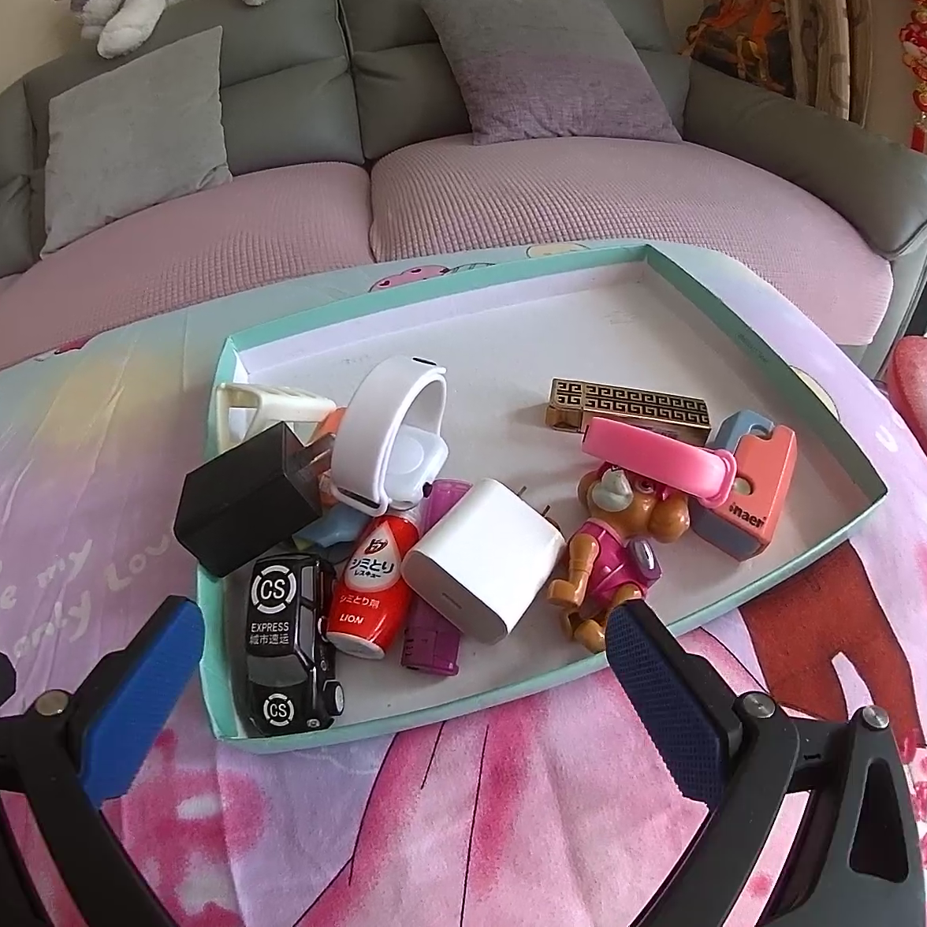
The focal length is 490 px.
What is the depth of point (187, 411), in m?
0.28
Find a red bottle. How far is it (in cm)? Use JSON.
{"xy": [377, 585], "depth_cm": 16.7}
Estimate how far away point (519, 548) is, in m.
0.16
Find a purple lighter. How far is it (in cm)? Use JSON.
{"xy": [432, 640], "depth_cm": 16.1}
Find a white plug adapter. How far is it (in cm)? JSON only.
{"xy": [483, 557], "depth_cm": 15.3}
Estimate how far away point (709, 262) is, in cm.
33.6
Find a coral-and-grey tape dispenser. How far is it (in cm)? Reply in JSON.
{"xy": [751, 494], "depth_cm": 16.0}
